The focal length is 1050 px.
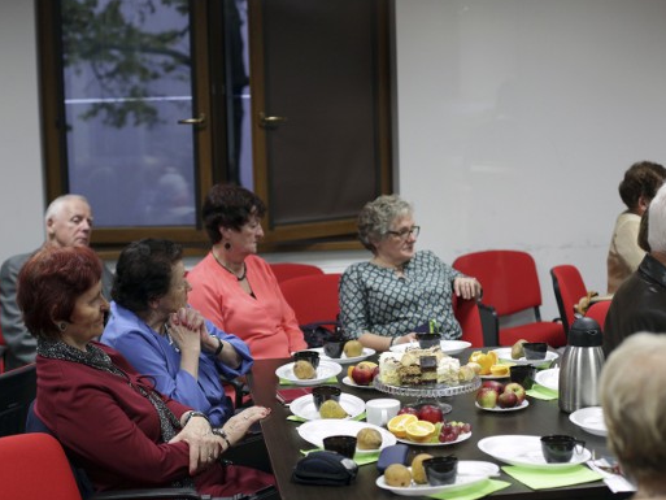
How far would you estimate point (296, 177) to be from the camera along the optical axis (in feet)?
18.4

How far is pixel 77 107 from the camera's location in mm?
5542

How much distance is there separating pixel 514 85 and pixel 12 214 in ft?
9.29

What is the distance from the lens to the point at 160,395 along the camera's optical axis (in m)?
3.10

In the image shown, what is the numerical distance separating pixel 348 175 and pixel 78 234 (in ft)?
5.48

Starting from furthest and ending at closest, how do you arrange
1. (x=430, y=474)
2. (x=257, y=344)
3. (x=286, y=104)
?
(x=286, y=104)
(x=257, y=344)
(x=430, y=474)

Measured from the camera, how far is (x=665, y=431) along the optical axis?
1.40 m

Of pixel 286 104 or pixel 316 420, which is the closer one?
pixel 316 420

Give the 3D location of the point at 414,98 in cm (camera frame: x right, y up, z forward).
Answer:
(45, 83, 574)

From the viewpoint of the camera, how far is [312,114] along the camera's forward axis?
5.62m

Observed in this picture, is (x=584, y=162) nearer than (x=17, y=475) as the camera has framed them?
No

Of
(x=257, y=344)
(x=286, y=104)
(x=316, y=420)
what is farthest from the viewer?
(x=286, y=104)

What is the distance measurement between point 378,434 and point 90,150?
3524 millimetres

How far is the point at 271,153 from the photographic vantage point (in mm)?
5478

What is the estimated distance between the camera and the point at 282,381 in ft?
11.0

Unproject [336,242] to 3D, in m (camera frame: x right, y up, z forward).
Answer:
(0.02, 0.04, 5.78)

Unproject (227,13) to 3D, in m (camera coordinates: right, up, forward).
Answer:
(-0.55, 1.24, 5.49)

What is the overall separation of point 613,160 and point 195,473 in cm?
388

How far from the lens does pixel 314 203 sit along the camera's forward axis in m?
5.69

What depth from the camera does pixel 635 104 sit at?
596cm

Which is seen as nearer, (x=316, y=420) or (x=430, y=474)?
(x=430, y=474)

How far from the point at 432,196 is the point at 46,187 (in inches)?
82.6

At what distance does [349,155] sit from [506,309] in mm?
1211
